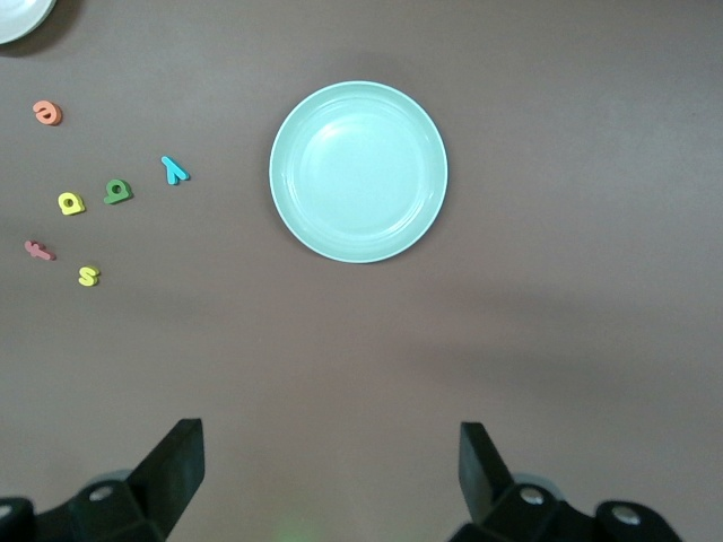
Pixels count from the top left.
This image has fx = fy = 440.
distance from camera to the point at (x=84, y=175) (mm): 522
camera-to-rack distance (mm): No rack in view.
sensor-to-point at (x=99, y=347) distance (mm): 575
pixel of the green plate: (x=358, y=171)
